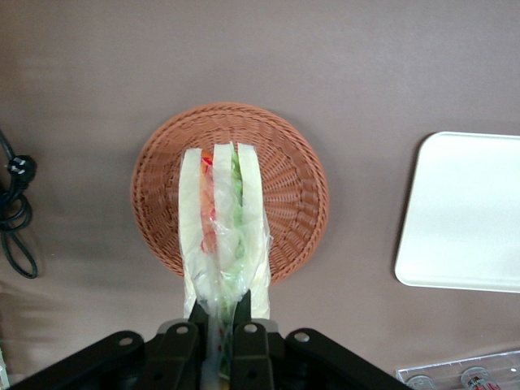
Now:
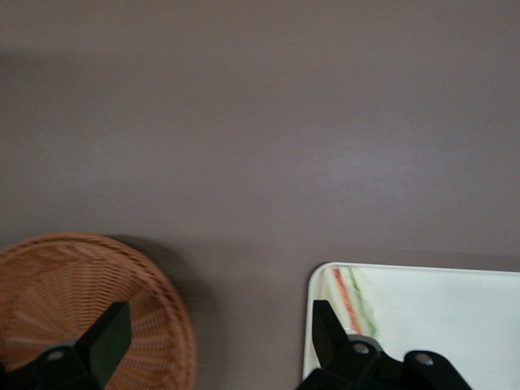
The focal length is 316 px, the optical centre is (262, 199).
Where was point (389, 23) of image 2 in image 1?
out of view
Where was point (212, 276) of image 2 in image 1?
[337, 144]
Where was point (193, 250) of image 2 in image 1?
[322, 121]
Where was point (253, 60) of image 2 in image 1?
out of view
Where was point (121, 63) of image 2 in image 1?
out of view
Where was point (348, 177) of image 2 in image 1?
[473, 50]
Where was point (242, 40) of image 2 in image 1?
out of view
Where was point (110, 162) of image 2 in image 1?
[248, 38]
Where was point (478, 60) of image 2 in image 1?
out of view
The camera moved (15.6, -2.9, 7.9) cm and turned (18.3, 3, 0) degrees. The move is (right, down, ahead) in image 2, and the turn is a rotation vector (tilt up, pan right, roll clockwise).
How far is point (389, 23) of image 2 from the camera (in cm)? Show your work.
In image 1: out of view, so can't triangulate
Depth ≈ 42.0 cm
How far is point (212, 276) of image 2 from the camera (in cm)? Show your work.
In image 1: (337, 144)
Lens distortion: small
Without the rotation = (337, 144) rotated by (-18.3, -3, 0) degrees = (319, 246)
Shift in x = 319 − 212 = 107 px
Pixels from centre = 319 − 262 = 57 px
Depth = (focal length × move right − pixels from centre × move ahead) ÷ shift = (316 × 15.6 − 57 × 7.9) ÷ 107 = (4929.6 − 450.3) ÷ 107 = 4479.3 ÷ 107 = 41.9 cm
